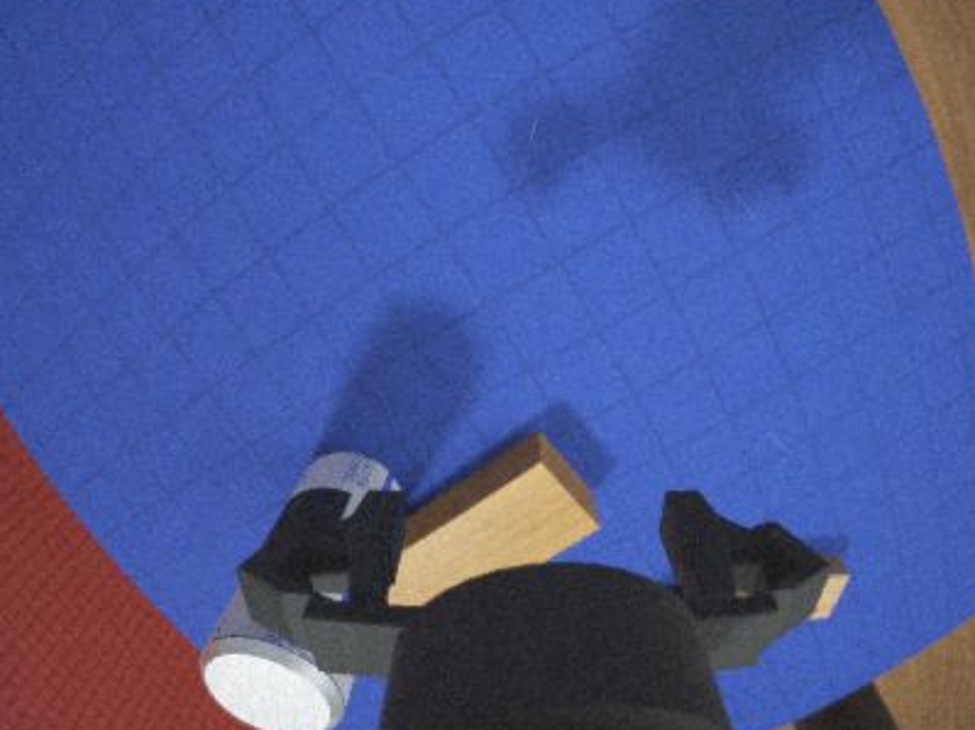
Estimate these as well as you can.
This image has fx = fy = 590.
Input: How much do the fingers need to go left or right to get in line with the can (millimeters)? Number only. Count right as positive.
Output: -81
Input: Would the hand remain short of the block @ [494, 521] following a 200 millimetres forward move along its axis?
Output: no
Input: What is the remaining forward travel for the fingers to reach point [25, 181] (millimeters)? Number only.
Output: 129
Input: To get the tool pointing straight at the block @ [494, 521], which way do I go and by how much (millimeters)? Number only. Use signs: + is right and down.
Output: [-11, +69]
